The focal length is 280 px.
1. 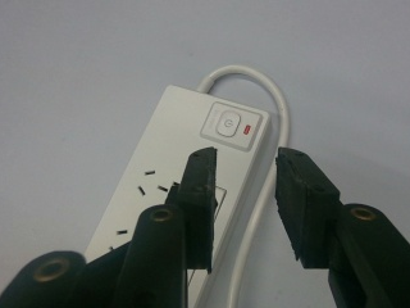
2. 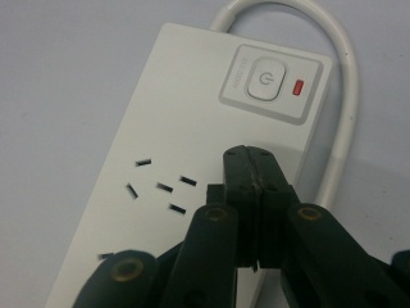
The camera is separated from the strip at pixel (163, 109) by 5.0 inches.
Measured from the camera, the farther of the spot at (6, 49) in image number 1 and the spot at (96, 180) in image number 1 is the spot at (6, 49) in image number 1.
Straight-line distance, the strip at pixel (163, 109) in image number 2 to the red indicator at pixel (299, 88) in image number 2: 2.4 inches.
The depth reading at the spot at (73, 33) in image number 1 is 11.7 inches.
